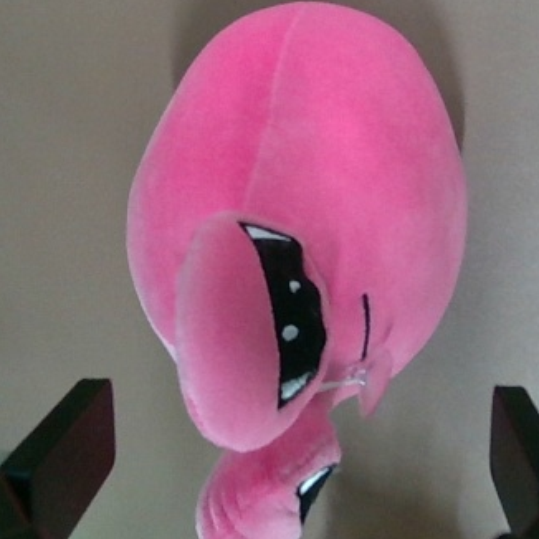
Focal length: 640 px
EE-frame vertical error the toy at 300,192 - Up 2.2 inches.
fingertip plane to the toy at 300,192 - 1.7 inches.
